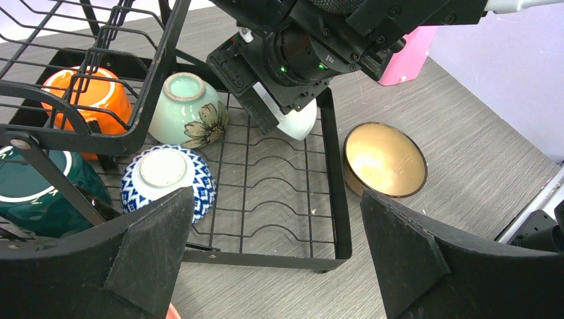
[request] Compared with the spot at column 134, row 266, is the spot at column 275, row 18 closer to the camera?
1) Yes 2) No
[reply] 2
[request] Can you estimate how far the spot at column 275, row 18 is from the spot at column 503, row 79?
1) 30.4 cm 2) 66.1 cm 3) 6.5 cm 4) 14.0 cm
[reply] 2
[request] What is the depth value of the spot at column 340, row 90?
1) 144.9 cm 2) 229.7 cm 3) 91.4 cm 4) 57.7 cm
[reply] 4
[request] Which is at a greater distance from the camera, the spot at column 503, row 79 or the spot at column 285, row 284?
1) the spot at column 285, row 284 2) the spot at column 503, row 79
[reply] 2
